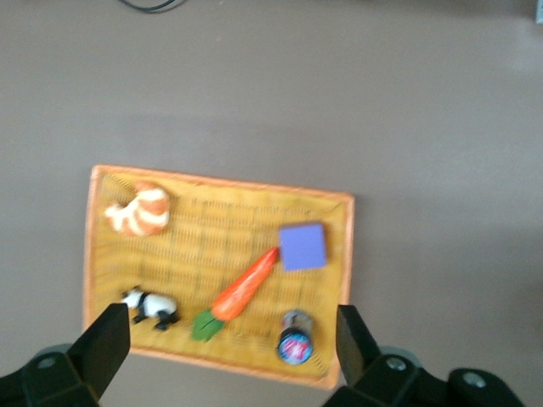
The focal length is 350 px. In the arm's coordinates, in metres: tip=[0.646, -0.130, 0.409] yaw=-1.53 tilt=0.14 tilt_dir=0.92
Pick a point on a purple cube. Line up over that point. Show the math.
Purple cube: pixel (303, 251)
Where the gripper would land: (275, 230)
Gap right in the image ≈ 0.042 m
Gap up in the image ≈ -0.024 m
Image right, in the arm's axes = (cos(yaw), sin(yaw)) = (cos(-1.53), sin(-1.53)) = (0.041, -0.999)
Image up, in the arm's axes = (-sin(yaw), cos(yaw)) = (0.999, 0.041)
Move = gap right × image right + gap up × image up = 0.042 × (0.041, -0.999) + (-0.024) × (0.999, 0.041) = (-0.022, -0.043) m
New position = tip + move = (0.646, -0.130) + (-0.022, -0.043) = (0.624, -0.173) m
Length of the move = √((-0.022)² + (-0.043)²) = 0.048 m
Lined up already (within 0.02 m)? 0.048 ≥ 0.02, so no
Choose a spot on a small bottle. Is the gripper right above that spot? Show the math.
Small bottle: pixel (295, 345)
Where the gripper would land: (275, 230)
Gap right in the image ≈ 0.029 m
Gap up in the image ≈ -0.151 m
Image right, in the arm's axes = (cos(yaw), sin(yaw)) = (cos(-1.53), sin(-1.53)) = (0.041, -0.999)
Image up, in the arm's axes = (-sin(yaw), cos(yaw)) = (0.999, 0.041)
Move = gap right × image right + gap up × image up = 0.029 × (0.041, -0.999) + (-0.151) × (0.999, 0.041) = (-0.150, -0.035) m
New position = tip + move = (0.646, -0.130) + (-0.150, -0.035) = (0.496, -0.165) m
Length of the move = √((-0.150)² + (-0.035)²) = 0.154 m
Lined up (within 0.02 m)? 0.154 ≥ 0.02, so no
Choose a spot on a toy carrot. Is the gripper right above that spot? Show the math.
Toy carrot: pixel (235, 298)
Where the gripper would land: (275, 230)
Gap right in the image ≈ -0.062 m
Gap up in the image ≈ -0.101 m
Image right, in the arm's axes = (cos(yaw), sin(yaw)) = (cos(-1.53), sin(-1.53)) = (0.041, -0.999)
Image up, in the arm's axes = (-sin(yaw), cos(yaw)) = (0.999, 0.041)
Move = gap right × image right + gap up × image up = -0.062 × (0.041, -0.999) + (-0.101) × (0.999, 0.041) = (-0.103, 0.058) m
New position = tip + move = (0.646, -0.130) + (-0.103, 0.058) = (0.543, -0.072) m
Length of the move = √((-0.103)² + 0.058²) = 0.118 m
Lined up (within 0.02 m)? 0.118 ≥ 0.02, so no
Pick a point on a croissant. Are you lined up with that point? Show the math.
Croissant: pixel (144, 216)
Where the gripper would land: (275, 230)
Gap right in the image ≈ -0.200 m
Gap up in the image ≈ 0.027 m
Image right, in the arm's axes = (cos(yaw), sin(yaw)) = (cos(-1.53), sin(-1.53)) = (0.041, -0.999)
Image up, in the arm's axes = (-sin(yaw), cos(yaw)) = (0.999, 0.041)
Move = gap right × image right + gap up × image up = -0.200 × (0.041, -0.999) + 0.027 × (0.999, 0.041) = (0.019, 0.201) m
New position = tip + move = (0.646, -0.130) + (0.019, 0.201) = (0.665, 0.071) m
Length of the move = √(0.019² + 0.201²) = 0.202 m
Lined up (within 0.02 m)? 0.202 ≥ 0.02, so no
